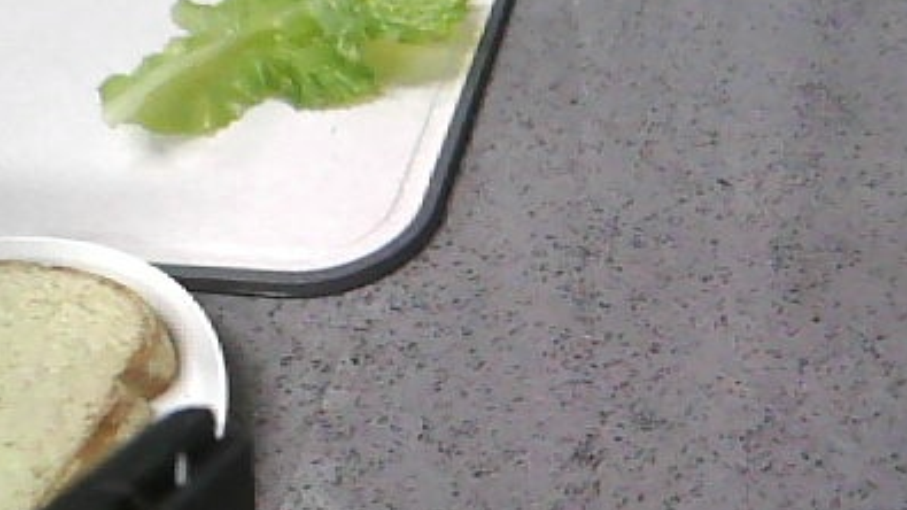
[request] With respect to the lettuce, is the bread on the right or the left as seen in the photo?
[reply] left
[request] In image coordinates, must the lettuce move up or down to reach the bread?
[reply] down
